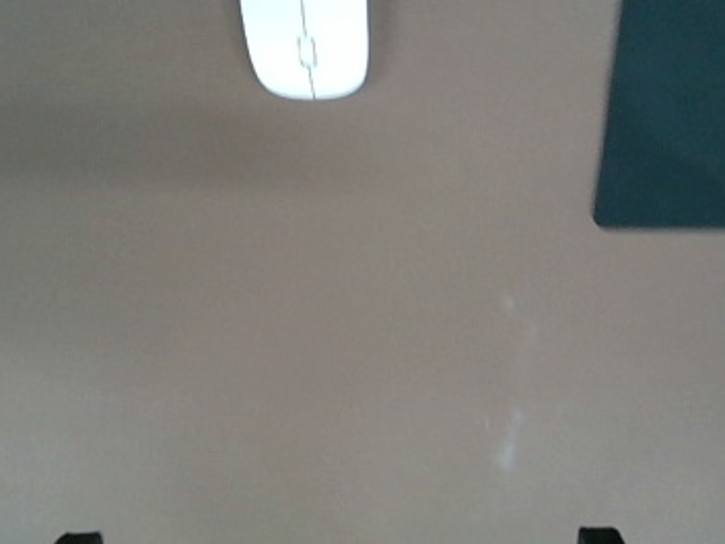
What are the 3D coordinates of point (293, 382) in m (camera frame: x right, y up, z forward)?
(-0.043, -0.069, 0.506)

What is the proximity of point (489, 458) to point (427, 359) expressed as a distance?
0.094 metres

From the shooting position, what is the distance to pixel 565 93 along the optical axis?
0.397m

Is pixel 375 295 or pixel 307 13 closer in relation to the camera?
pixel 307 13

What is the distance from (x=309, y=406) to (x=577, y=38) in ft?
0.913

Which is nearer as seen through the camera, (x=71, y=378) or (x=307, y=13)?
(x=307, y=13)

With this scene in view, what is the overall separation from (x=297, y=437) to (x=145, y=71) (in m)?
0.255

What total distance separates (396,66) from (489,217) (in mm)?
99

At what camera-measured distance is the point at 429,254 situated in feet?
1.482

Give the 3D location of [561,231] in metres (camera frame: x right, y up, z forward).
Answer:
(0.111, 0.022, 0.439)

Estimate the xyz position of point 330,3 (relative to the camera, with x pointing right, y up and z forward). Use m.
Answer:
(-0.015, 0.127, 0.373)

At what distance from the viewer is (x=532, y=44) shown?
384 mm

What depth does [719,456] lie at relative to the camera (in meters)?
0.525

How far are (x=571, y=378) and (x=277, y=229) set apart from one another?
204 millimetres

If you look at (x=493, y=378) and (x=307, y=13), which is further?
(x=493, y=378)

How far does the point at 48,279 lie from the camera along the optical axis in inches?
18.62

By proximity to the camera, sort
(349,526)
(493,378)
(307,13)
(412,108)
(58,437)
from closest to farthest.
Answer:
(307,13) < (412,108) < (493,378) < (58,437) < (349,526)

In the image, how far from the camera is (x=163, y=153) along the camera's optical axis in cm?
42.6

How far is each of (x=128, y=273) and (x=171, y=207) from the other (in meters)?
0.054

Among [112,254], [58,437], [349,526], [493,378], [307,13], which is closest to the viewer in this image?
[307,13]

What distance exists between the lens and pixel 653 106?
397 mm

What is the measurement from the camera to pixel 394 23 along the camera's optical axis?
382 mm

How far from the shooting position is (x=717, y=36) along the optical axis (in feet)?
1.235
